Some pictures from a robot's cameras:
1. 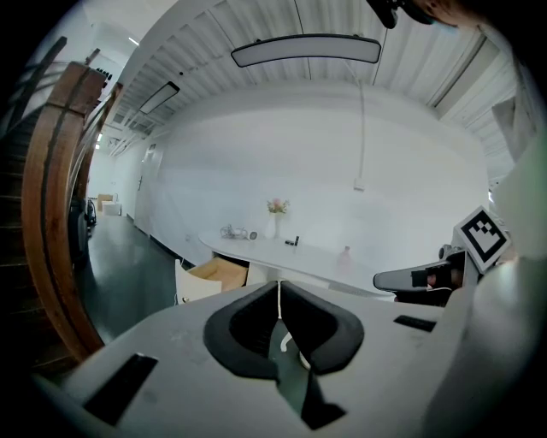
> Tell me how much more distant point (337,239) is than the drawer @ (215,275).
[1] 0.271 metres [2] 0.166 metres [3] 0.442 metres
[1]
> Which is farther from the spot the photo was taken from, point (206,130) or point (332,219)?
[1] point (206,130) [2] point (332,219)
[1]
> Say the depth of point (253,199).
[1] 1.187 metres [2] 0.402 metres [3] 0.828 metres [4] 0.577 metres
[1]
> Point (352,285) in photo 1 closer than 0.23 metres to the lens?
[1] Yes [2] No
[2]
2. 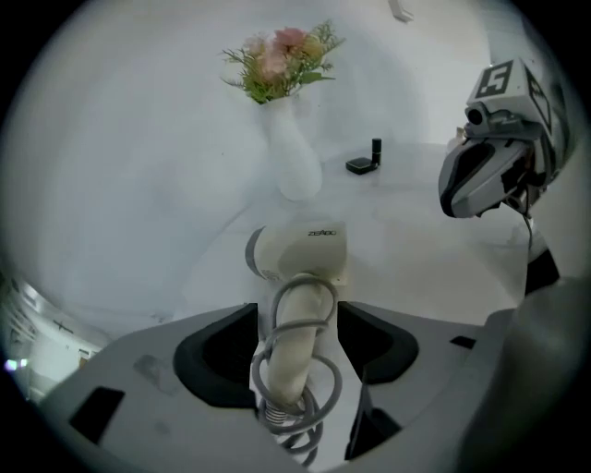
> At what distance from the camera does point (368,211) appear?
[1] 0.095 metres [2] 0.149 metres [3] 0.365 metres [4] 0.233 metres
[4]
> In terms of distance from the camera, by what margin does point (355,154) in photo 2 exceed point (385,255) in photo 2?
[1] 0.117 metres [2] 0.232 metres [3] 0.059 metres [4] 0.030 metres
[2]
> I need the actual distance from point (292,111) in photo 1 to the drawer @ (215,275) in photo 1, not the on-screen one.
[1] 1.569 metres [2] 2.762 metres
[1]
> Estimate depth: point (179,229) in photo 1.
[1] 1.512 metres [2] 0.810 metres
[1]
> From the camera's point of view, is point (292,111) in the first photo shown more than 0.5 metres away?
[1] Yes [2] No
[1]
